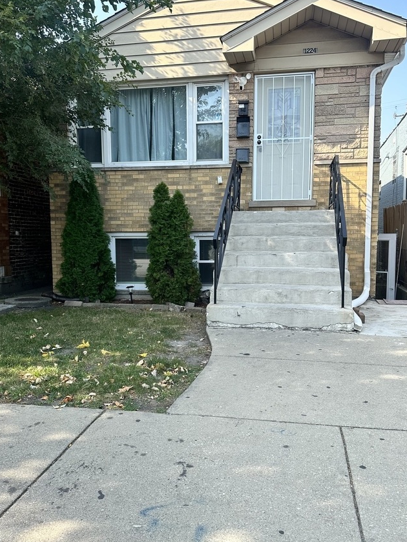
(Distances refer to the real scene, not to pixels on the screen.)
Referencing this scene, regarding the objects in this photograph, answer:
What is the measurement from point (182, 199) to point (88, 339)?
3376 millimetres

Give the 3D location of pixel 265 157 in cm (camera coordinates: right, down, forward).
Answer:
(115, -210, 841)

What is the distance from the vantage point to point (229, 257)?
22.6 ft

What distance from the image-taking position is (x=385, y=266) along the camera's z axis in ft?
33.0

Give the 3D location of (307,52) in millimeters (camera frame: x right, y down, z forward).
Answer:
(1781, -3733, 7767)

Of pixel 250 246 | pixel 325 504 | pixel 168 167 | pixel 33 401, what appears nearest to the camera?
pixel 325 504

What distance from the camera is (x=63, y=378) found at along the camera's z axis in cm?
415

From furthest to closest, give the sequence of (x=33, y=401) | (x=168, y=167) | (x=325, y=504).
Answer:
1. (x=168, y=167)
2. (x=33, y=401)
3. (x=325, y=504)

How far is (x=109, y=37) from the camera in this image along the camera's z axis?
8485 mm

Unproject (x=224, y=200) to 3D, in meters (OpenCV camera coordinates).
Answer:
(0.31, -1.05, 6.75)

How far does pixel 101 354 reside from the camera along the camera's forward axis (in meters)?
4.94

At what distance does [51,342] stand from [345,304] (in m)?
3.74

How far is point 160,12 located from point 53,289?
5715mm

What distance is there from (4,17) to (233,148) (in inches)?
166

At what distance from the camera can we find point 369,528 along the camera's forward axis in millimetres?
2115

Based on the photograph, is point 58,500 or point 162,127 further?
point 162,127

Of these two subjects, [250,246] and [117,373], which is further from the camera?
[250,246]

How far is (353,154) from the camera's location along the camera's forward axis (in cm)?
774

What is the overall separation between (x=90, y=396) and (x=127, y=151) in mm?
6085

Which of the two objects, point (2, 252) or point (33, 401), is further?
point (2, 252)

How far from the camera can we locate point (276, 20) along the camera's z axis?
729 centimetres

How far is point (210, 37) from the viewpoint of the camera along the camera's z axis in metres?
8.18

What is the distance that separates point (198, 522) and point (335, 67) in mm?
7574
